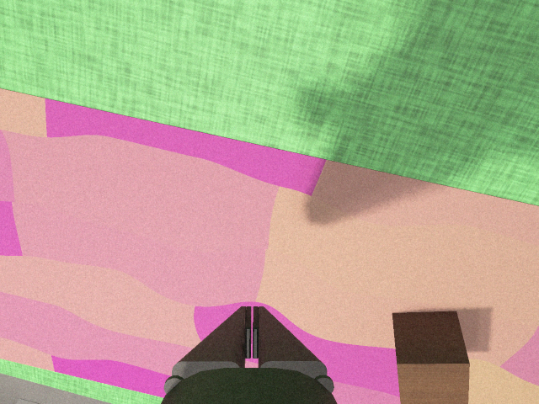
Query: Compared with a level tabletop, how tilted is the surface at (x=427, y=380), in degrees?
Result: ~0 degrees
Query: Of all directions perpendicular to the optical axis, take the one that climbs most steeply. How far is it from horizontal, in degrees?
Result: ~35 degrees
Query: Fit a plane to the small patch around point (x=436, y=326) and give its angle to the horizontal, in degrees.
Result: ~90 degrees
